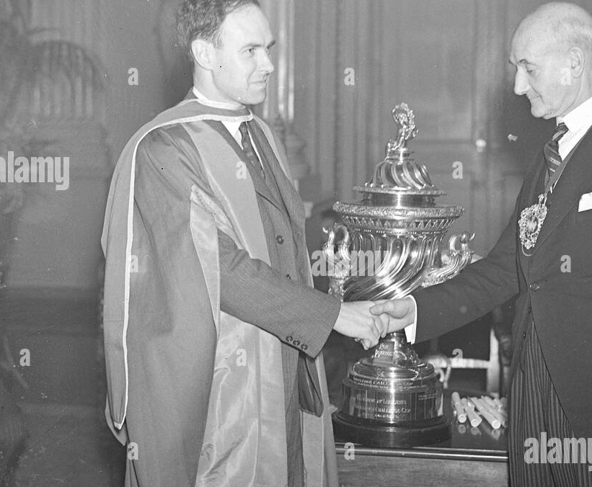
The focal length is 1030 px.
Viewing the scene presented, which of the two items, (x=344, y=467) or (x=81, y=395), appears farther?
(x=81, y=395)

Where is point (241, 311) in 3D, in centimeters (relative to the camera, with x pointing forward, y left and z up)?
(253, 13, -17)

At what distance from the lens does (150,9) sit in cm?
618

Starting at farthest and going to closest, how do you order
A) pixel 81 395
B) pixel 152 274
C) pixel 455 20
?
pixel 455 20 → pixel 81 395 → pixel 152 274

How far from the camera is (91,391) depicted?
219 inches

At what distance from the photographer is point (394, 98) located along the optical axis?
6817 millimetres

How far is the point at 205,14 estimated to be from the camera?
257cm

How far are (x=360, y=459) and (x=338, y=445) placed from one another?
0.08m

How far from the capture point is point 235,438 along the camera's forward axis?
99.5 inches

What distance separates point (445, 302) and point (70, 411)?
9.79ft

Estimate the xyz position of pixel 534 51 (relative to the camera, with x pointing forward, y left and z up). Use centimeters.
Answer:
(245, -57, 46)

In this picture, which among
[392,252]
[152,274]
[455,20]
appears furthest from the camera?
[455,20]

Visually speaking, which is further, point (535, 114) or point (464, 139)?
point (464, 139)

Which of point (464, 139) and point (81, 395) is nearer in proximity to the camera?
point (81, 395)

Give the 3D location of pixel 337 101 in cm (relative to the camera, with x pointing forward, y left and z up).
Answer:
(682, -28, 93)

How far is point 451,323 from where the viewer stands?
2953mm

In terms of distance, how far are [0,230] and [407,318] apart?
9.98 ft

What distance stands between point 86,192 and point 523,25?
4.25m

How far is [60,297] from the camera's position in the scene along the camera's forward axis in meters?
5.85

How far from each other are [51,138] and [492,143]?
9.10 ft

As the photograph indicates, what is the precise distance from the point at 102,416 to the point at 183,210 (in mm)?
2858

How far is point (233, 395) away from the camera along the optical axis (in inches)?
100

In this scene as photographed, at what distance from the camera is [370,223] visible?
118 inches
